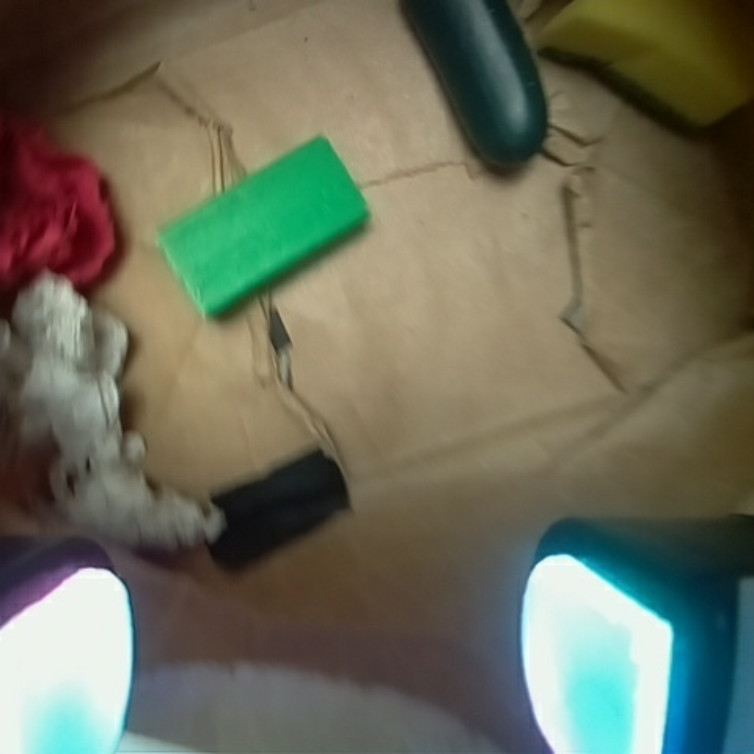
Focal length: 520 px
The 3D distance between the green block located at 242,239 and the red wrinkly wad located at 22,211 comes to 0.062 metres.
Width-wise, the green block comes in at 0.029 metres.
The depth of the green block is 0.155 metres.
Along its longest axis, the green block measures 0.059 metres.
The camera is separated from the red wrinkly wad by 0.142 metres.
